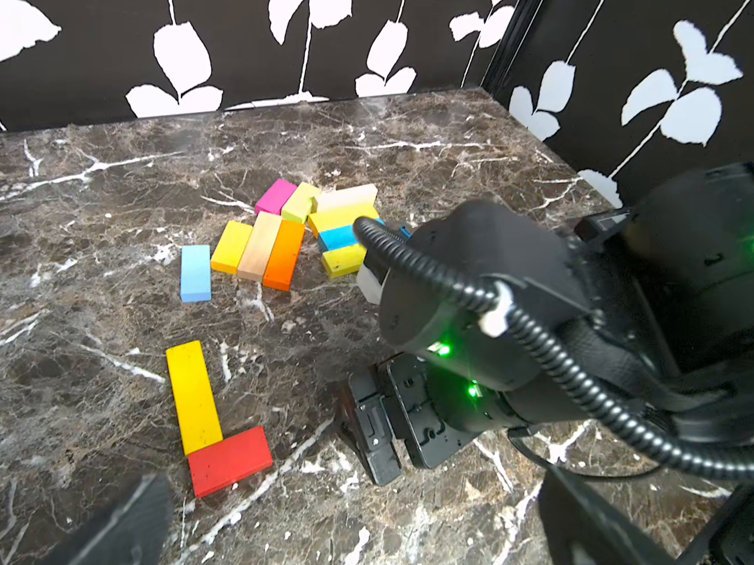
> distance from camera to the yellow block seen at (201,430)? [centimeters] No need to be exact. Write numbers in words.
thirty-one centimetres
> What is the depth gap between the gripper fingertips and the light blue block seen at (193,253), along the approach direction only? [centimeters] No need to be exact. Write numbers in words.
thirty-one centimetres
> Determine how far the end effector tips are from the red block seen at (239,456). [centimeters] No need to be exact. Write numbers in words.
twenty-four centimetres
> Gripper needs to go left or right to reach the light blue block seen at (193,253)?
left
